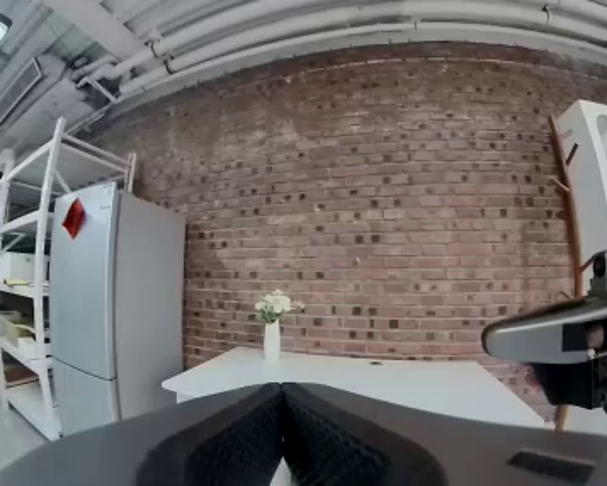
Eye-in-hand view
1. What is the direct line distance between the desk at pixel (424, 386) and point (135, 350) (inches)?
about 49.0 inches
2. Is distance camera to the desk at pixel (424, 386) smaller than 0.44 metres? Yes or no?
no
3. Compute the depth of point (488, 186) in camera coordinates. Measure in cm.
about 116.8 centimetres
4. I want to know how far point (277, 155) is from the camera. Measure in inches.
about 56.6 inches
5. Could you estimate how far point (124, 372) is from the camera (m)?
about 0.907 metres
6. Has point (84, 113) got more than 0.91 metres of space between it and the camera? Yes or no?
yes
